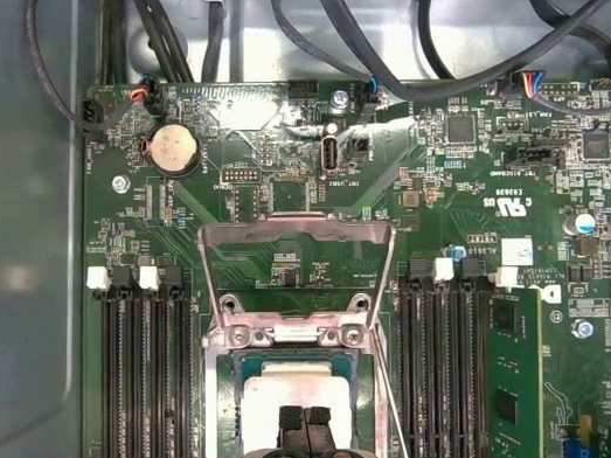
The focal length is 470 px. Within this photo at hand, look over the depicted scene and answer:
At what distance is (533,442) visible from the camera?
0.16m

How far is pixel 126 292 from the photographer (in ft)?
0.60

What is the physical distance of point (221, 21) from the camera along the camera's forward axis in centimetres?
21.8

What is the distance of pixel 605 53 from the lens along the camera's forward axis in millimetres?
210

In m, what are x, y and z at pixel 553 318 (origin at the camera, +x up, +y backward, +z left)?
(-0.038, -0.199, -0.104)

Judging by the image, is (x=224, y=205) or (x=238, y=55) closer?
(x=224, y=205)

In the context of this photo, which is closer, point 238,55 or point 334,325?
point 334,325

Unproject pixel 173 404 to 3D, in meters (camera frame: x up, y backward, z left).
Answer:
(-0.073, -0.187, 0.055)

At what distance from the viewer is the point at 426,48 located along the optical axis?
21.2cm

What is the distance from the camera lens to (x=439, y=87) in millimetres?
195

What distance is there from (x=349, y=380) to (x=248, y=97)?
0.414ft

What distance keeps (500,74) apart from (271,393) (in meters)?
0.16

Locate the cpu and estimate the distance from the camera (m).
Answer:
(284,386), 0.183 m

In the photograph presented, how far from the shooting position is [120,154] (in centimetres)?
19.6

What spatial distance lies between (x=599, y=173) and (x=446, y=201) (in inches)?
2.64

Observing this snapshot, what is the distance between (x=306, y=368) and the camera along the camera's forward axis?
185 millimetres

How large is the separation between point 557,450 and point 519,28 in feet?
0.61

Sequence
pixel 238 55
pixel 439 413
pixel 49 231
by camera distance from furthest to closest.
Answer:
pixel 238 55, pixel 439 413, pixel 49 231
